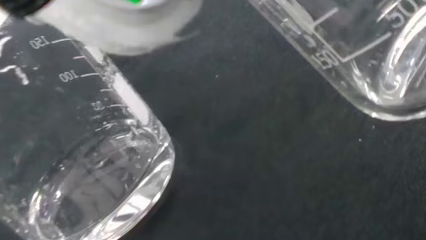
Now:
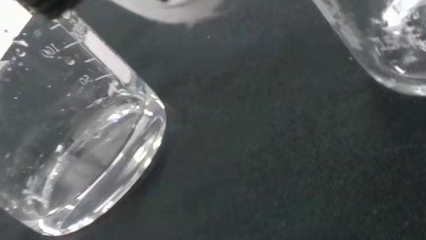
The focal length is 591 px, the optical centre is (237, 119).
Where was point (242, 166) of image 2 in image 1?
[251, 226]
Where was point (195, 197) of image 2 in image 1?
out of view
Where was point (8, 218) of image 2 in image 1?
[5, 226]
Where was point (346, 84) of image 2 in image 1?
[356, 162]
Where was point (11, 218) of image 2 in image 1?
[8, 227]
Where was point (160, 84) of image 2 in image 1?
[166, 112]
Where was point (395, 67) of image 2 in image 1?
moved
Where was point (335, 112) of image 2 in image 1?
[344, 190]
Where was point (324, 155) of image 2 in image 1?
[333, 234]
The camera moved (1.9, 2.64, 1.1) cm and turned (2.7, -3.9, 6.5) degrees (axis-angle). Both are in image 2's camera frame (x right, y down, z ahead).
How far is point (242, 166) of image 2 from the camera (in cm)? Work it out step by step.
Match in image 1: (251, 226)
Lens distortion: small
Without the rotation = (251, 226) rotated by (-2.7, 3.9, -6.5) degrees = (305, 251)
Disparity in y = 251 - 166 = 85 px
Pixels from centre = 251 - 119 = 132 px
Depth = (focal length * move down - pixels from centre * move ahead) / disparity = (591 * 2.64 - 132 * 1.1) / 85 = (1560.24 - 145.2) / 85 = 1415.04 / 85 = 16.6 cm
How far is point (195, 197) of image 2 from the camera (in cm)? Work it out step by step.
Match in image 1: out of view, so can't triangulate
Depth ~ 17.0 cm
